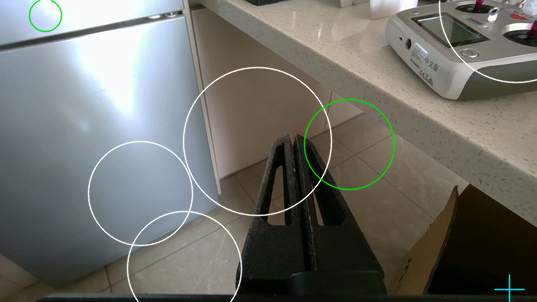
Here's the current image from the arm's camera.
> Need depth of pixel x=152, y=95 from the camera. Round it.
0.67m
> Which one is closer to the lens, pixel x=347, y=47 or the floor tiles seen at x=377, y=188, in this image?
pixel x=347, y=47
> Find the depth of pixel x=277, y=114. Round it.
1.09m
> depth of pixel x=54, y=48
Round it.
0.51m
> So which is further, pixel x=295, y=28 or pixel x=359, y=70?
pixel x=295, y=28
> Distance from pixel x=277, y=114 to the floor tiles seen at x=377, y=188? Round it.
0.55m
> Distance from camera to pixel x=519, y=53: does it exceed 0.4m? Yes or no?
no
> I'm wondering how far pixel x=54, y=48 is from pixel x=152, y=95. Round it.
0.21m
